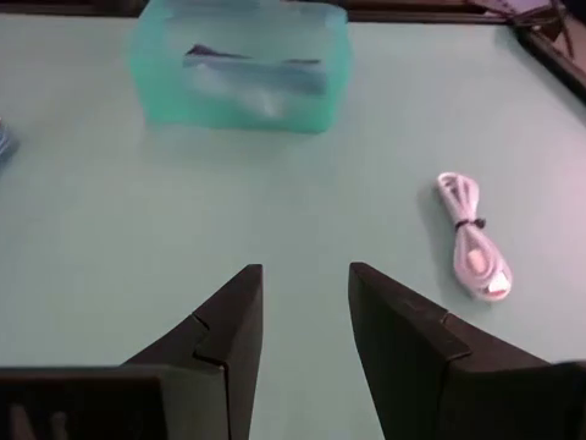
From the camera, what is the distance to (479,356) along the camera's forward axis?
6.1 cm

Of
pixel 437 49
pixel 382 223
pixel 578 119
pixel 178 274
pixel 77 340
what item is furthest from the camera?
pixel 437 49

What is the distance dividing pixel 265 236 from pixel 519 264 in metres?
0.171

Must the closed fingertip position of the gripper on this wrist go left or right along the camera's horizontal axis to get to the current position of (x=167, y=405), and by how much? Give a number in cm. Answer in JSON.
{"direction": "left", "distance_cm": 1.7}

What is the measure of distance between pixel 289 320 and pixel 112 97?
0.274m

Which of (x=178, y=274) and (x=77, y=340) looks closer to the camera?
(x=77, y=340)

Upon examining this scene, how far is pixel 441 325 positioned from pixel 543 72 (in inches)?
19.40

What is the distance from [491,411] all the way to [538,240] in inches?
10.91

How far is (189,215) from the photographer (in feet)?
0.903

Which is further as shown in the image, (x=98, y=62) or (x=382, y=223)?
(x=98, y=62)

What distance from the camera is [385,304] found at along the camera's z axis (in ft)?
0.267

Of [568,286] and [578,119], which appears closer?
[568,286]

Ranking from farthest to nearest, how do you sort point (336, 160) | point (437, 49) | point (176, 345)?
point (437, 49)
point (336, 160)
point (176, 345)

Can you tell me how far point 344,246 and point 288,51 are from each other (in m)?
0.184

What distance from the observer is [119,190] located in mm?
286

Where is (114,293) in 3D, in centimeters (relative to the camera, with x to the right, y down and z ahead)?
(-10.6, 4.4, 23.1)

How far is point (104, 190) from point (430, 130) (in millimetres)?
282

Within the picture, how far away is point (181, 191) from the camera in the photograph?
29.0cm

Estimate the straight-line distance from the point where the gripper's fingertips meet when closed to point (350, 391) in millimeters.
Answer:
121

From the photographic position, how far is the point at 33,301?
0.729ft

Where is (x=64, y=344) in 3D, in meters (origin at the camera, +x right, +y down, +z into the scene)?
(-0.124, 0.067, 0.208)

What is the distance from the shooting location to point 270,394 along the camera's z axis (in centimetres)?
20.1

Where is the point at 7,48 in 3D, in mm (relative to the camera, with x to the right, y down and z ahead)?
(-304, -183, 402)

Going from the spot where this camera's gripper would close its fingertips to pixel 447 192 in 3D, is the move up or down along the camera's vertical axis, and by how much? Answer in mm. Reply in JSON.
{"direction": "up", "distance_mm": 38}

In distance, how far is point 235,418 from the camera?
6.2cm

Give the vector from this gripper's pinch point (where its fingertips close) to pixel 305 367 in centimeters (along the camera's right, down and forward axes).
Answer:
(0.0, 6.1, 10.2)

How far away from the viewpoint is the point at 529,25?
0.494 metres
